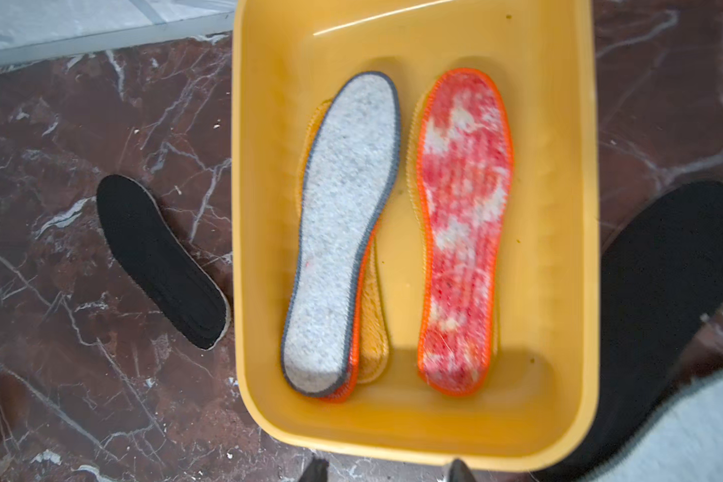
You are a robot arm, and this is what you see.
Suppose I flip the picture like a mirror. Where does the black insole at 149,252 land relative to the grey felt insole at 352,161: left or right?
A: left
B: right
B: right
To touch the black insole at 149,252 and then the grey felt insole at 352,161, should the gripper travel to the right or left?
A: left
B: right
B: right
